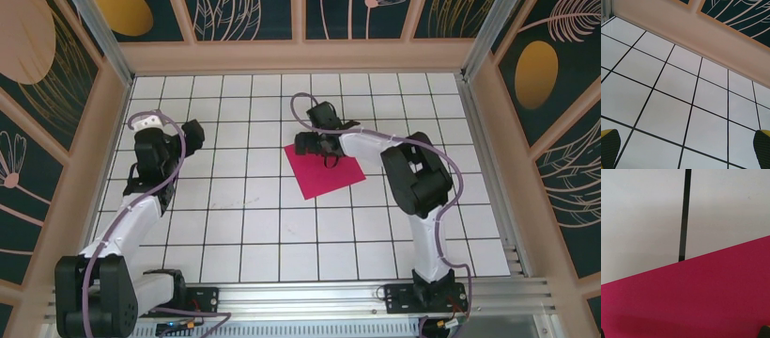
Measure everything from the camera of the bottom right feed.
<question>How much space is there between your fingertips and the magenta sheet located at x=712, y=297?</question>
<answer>1.1 in.</answer>
